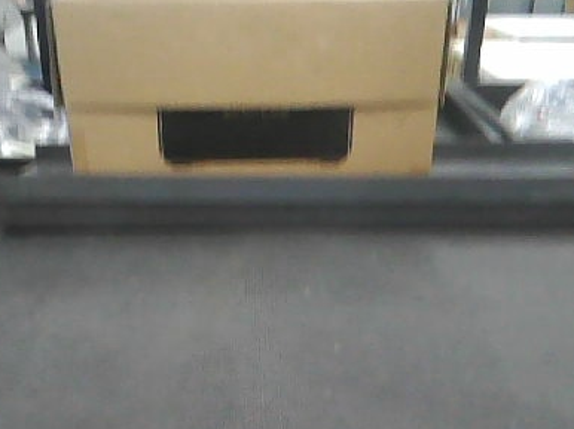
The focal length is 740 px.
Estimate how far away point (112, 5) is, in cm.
83.5
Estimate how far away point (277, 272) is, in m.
0.845
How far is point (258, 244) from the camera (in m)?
0.912
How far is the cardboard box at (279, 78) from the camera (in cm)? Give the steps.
Real size ≈ 45.4 cm
Edges: (61, 78), (440, 78)
Size in the image = 440 - 61 = 379 px
Distance from the camera = focal length · real size / size in the image = 740 · 45.4 / 379 = 88.6 cm
